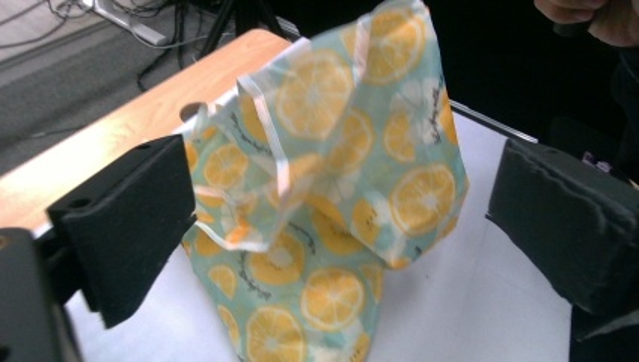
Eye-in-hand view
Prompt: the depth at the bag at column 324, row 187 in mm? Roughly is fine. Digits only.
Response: 242

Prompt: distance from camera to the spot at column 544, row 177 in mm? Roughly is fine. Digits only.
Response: 73

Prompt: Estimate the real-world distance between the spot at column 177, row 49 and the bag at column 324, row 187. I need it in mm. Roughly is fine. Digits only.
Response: 1574

